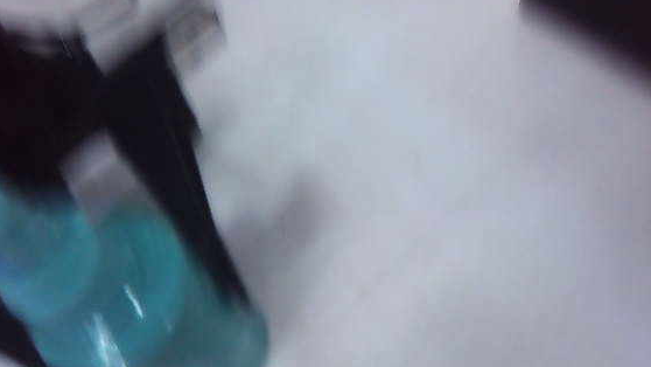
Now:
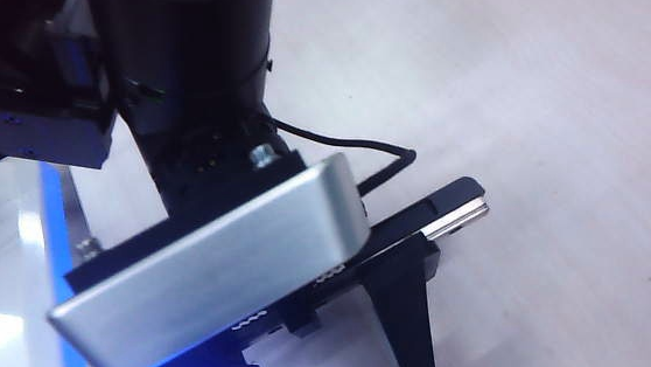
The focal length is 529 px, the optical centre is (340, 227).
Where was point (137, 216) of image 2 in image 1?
out of view
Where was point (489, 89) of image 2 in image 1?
[264, 16]
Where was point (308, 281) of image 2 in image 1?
moved
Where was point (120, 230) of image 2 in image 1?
out of view
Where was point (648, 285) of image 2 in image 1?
[418, 173]
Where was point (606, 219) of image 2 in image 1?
[377, 119]
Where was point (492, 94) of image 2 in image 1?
[267, 20]
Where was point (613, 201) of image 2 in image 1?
[383, 101]
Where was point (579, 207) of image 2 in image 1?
[352, 112]
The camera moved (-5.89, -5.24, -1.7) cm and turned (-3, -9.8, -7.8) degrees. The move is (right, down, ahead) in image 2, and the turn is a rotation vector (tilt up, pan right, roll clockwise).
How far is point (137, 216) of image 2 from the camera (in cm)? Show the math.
Same point in image 1: out of view, so can't triangulate
Estimated depth ≈ 34.1 cm
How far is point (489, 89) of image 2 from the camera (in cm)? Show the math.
Same point in image 1: (264, 16)
Lens distortion: small
With the camera's turn undone = (264, 16) rotated by (3, 9.8, 7.8) degrees = (386, -18)
Parallax in y = -18 − 89 = -107 px
Pixels from centre = -18 − 227 = -245 px
Depth = (focal length × move down − pixels from centre × move ahead) / parallax = (529 × (-5.24) − (-245) × (-1.7)) / (-107) = (-2771.96 − 416.5) / (-107) = -3188.46 / (-107) = 29.8 cm
